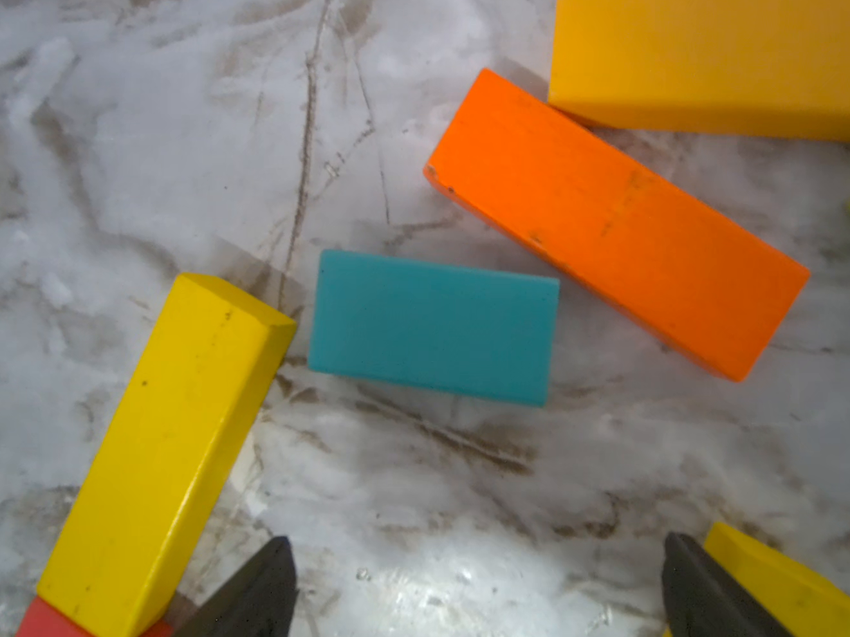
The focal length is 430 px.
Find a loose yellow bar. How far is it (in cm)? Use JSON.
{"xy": [793, 596], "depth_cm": 9.4}
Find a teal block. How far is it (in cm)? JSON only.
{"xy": [434, 325], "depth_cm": 10.5}
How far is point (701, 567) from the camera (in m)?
0.081
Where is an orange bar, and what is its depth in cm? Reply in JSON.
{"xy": [615, 223], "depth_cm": 10.2}
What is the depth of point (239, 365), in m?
0.111
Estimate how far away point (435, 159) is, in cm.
10.7
